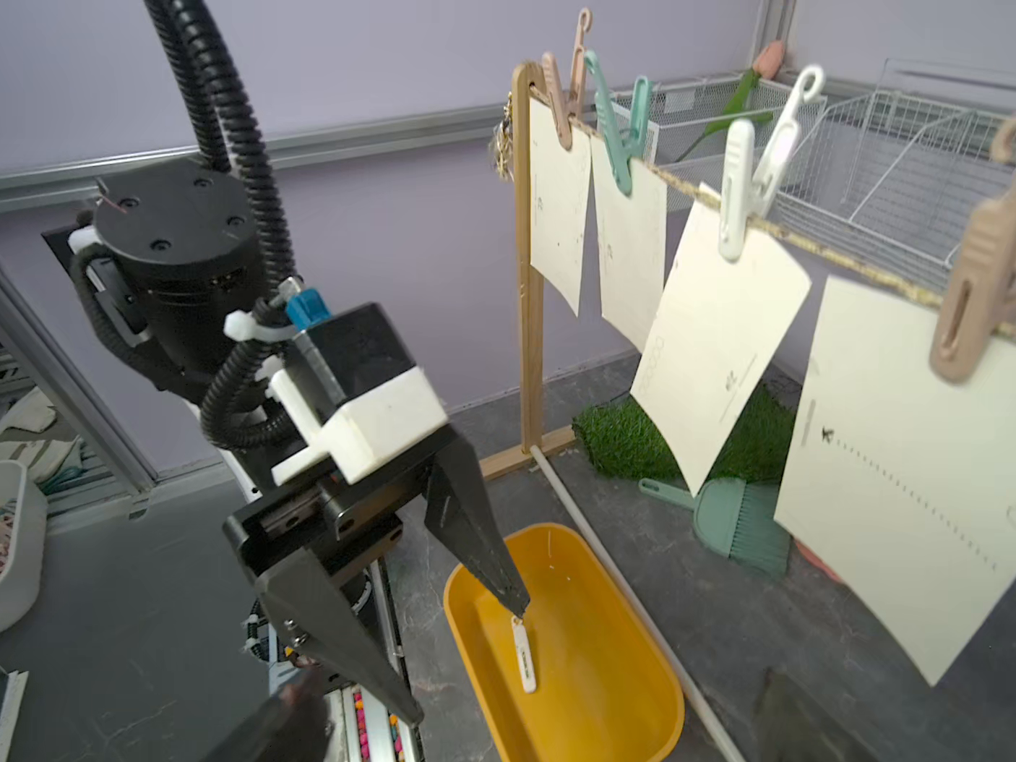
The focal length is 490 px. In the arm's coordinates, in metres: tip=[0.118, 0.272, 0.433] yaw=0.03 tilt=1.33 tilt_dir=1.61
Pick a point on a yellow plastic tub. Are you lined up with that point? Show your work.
Yellow plastic tub: at (596, 721)
Spot straight below the gripper: below the picture
Gap right in the picture: about 0.040 m
Gap up in the picture: about 0.146 m
Picture right, in the arm's axes = (cos(yaw), sin(yaw)) = (cos(0.03), sin(0.03)) = (1.000, 0.030)
Picture up, in the arm's axes = (-sin(yaw), cos(yaw)) = (-0.030, 1.000)
Move = gap right * picture right + gap up * picture up = 0.040 * (1.000, 0.030) + 0.146 * (-0.030, 1.000) = (0.036, 0.147) m
Target = tip + move = (0.118, 0.272) + (0.036, 0.147) = (0.154, 0.419) m
Distance to move = sqrt(0.036^2 + 0.147^2) = 0.151 m
Lined up (within 0.02 m)? 0.151 >= 0.02, so no
